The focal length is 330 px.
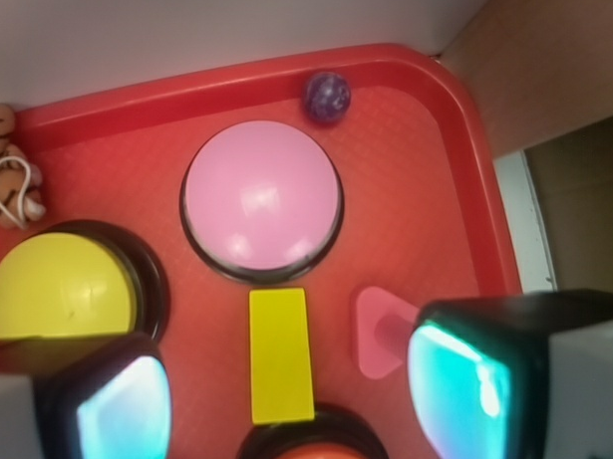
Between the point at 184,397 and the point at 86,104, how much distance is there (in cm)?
16.6

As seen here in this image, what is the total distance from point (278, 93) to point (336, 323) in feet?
0.427

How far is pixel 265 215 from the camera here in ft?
0.481

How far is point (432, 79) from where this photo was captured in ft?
0.597

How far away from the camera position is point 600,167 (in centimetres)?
16.4

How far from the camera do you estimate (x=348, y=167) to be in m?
0.186

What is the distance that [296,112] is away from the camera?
7.30 inches

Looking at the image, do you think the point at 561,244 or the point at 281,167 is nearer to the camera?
the point at 281,167

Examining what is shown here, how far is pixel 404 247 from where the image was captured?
0.610 ft

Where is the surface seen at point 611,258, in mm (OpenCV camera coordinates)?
(169, 16, 171)

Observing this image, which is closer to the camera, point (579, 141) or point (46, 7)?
point (46, 7)

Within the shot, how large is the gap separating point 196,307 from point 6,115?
139mm

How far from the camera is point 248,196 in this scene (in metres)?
0.147

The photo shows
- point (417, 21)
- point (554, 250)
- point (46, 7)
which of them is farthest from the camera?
point (554, 250)

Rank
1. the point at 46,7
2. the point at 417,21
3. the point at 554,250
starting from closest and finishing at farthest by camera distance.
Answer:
1. the point at 46,7
2. the point at 417,21
3. the point at 554,250

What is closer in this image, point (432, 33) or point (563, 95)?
point (563, 95)

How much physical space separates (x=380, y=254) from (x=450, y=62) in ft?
0.394

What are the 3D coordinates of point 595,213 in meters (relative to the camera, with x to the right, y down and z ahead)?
(0.161, -0.009, 0.174)

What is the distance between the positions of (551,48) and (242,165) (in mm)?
141

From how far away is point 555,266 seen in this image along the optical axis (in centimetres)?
20.8

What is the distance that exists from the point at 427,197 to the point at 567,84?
0.084 m

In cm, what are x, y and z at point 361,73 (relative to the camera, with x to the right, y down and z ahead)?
(3.0, -8.6, 18.1)

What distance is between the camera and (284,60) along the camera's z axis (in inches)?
6.85
